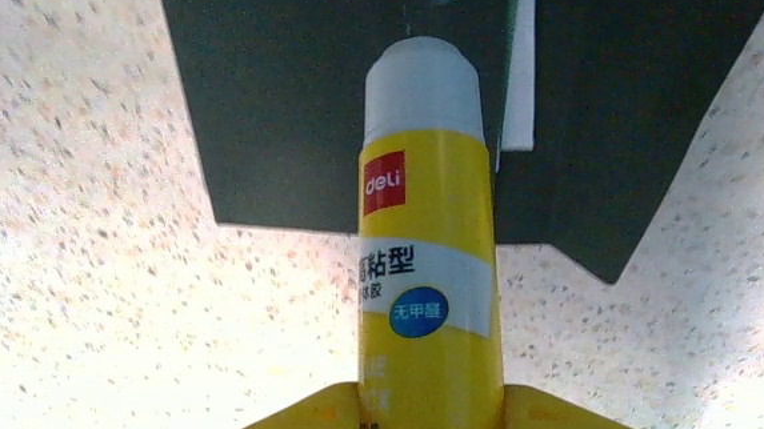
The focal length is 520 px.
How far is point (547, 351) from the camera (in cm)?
21.6
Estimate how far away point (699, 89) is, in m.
0.153
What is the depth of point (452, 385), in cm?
7.7
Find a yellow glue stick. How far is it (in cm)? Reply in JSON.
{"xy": [431, 376], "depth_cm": 7.7}
